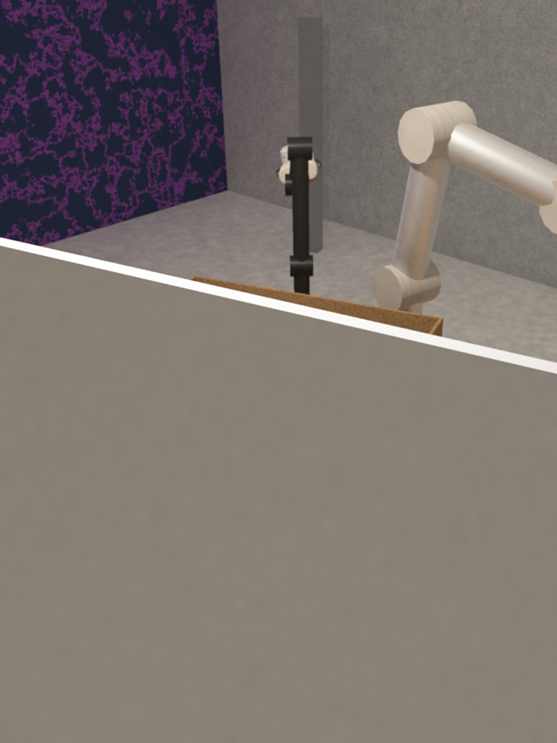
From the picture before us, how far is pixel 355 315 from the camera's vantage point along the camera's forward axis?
176.2 cm

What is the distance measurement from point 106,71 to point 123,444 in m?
4.565

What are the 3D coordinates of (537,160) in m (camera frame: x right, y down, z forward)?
(0.495, -0.403, 1.554)

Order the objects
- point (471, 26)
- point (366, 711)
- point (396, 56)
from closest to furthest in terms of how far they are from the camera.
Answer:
point (366, 711), point (471, 26), point (396, 56)

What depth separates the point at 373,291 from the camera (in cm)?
186.8

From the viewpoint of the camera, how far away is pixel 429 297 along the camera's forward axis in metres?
1.842

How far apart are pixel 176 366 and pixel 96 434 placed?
21.9 centimetres

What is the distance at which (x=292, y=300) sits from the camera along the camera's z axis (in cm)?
181.7

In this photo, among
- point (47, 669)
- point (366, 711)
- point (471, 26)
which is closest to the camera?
point (366, 711)

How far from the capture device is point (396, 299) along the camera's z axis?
1.806 m

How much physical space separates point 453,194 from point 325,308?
3180mm

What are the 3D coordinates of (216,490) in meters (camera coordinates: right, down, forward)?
(-0.081, 0.155, 1.065)

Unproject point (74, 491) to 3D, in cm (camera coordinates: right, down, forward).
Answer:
(-31.2, 18.3, 124.1)

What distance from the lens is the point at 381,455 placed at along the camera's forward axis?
89.2 centimetres

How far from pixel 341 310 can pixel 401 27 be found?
3355 millimetres

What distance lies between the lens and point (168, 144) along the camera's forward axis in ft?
18.565

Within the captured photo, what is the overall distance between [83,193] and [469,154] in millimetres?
4151

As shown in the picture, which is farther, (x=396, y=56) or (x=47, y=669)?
(x=396, y=56)

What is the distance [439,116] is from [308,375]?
88.4 centimetres

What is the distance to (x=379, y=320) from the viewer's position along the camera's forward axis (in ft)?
5.715

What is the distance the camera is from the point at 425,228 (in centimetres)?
172.1

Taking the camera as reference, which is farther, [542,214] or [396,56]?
[396,56]

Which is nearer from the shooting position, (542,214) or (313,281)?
(542,214)
